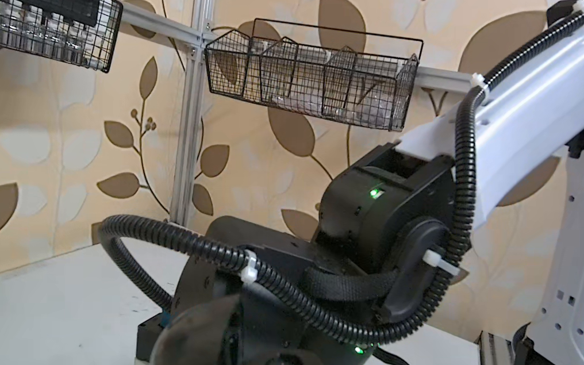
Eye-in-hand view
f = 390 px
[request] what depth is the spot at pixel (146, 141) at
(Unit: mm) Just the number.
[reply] 845
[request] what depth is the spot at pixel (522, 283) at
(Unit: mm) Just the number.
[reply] 691
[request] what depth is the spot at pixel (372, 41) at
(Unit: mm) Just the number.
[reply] 754
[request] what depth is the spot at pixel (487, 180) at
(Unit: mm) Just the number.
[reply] 230
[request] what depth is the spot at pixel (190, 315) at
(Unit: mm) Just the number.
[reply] 97
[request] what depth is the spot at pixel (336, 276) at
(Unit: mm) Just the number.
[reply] 199
